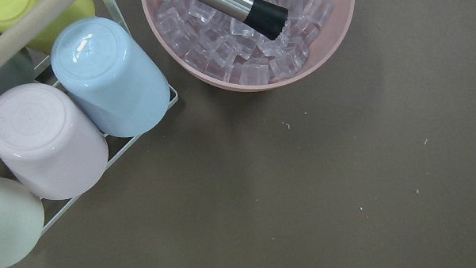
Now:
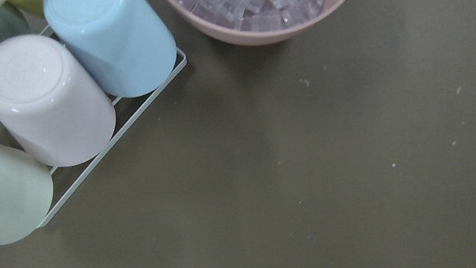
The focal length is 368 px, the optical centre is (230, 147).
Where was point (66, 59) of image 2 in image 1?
[69, 109]
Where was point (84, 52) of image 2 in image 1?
[85, 101]
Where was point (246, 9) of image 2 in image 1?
[237, 56]
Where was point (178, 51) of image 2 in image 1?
[171, 89]
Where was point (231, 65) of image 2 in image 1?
[220, 104]
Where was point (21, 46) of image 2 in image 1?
[28, 94]
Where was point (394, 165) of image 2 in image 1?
[361, 208]
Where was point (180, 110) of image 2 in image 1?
[169, 143]
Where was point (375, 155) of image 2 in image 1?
[347, 197]
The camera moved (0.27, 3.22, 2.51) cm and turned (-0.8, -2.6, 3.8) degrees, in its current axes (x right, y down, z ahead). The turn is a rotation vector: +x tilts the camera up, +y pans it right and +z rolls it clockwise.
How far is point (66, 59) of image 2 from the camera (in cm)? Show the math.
Same point in image 1: (69, 109)
Lens distortion: small
Corrected for the turn = (69, 109) rotated by (0.8, 2.6, -3.8) degrees = (86, 115)
Disparity in y = 115 - 59 = 56 px
Pixels from centre = 115 - 147 = -32 px
Depth = (focal length * move down - pixels from centre * move ahead) / disparity = (368 * 3.22 - (-32) * 2.51) / 56 = (1184.96 - (-80.32)) / 56 = 1265.28 / 56 = 22.6 cm
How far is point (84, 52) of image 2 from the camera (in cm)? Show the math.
Same point in image 1: (85, 101)
Lens distortion: small
Corrected for the turn = (85, 101) rotated by (0.8, 2.6, -3.8) degrees = (101, 106)
Disparity in y = 106 - 52 = 54 px
Pixels from centre = 106 - 147 = -41 px
Depth = (focal length * move down - pixels from centre * move ahead) / disparity = (368 * 3.22 - (-41) * 2.51) / 54 = (1184.96 - (-102.91)) / 54 = 1287.87 / 54 = 23.8 cm
